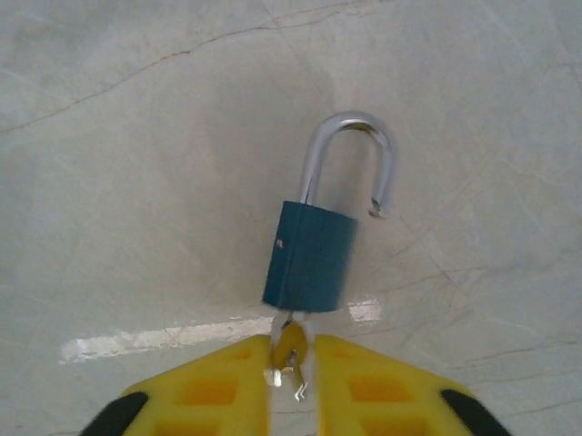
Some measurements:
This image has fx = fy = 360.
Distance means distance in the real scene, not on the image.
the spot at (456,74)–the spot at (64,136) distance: 4 in.
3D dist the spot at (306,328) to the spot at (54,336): 3 in.
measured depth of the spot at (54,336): 4 in.
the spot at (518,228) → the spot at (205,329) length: 4 in.
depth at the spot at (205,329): 4 in.
